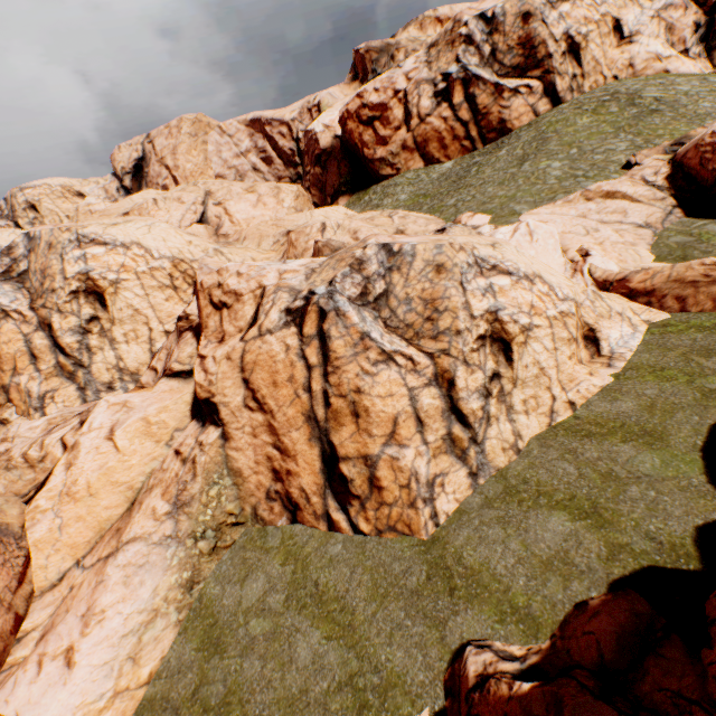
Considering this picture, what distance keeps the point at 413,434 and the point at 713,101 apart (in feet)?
145

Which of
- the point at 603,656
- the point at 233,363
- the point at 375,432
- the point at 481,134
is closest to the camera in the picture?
the point at 603,656

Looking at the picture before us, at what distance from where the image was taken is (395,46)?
56844 mm

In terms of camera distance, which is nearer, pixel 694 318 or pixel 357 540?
pixel 357 540

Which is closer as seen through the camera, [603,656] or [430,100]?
[603,656]

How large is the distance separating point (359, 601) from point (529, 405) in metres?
7.74

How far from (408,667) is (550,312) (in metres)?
10.7

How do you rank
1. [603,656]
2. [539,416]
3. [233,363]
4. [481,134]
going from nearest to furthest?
1. [603,656]
2. [539,416]
3. [233,363]
4. [481,134]

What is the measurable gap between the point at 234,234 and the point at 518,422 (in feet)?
130

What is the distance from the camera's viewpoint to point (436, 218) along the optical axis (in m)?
31.2

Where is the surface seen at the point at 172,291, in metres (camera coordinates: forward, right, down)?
(25.88, -13.38, -4.81)

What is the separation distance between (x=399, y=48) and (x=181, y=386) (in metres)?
64.6

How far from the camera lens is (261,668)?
9117 mm

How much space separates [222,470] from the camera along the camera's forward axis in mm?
13180

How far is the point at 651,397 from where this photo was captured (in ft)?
36.6

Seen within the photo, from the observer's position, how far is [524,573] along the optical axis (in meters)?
8.43

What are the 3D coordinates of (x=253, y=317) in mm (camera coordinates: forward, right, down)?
(13953, -4077, -1592)

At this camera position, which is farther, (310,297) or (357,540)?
(310,297)

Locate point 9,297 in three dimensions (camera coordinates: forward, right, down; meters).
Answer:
(24.47, -23.82, -4.17)

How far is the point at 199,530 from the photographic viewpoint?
12.4 meters

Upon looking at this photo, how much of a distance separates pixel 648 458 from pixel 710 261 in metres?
9.93

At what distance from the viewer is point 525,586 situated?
819 cm

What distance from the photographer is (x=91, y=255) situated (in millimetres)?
24391
